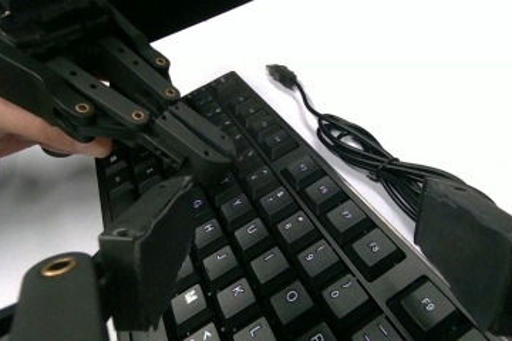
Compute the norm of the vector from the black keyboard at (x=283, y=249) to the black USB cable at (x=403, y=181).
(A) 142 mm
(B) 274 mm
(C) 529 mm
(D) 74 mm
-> D
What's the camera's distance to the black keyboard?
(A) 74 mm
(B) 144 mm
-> B
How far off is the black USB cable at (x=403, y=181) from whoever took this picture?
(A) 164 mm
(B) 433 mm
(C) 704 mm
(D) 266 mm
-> A
